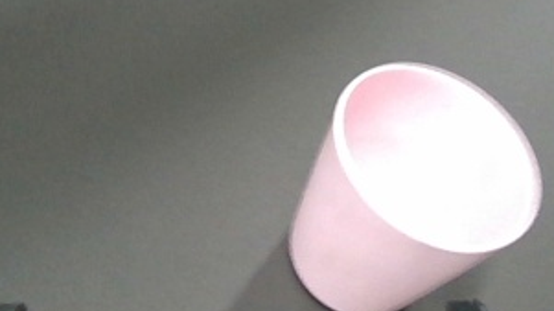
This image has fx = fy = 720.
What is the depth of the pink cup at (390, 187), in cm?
27.6
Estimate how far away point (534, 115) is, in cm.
39.8
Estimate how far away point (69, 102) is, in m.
0.308
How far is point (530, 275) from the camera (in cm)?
32.4
